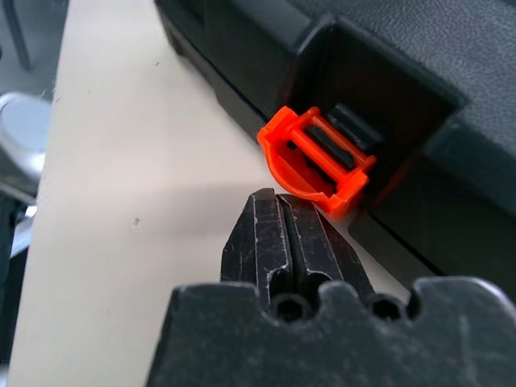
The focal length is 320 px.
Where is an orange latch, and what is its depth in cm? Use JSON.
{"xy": [318, 162], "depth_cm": 8.4}
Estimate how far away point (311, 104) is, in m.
0.103
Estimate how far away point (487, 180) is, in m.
0.066
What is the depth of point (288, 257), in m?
0.066
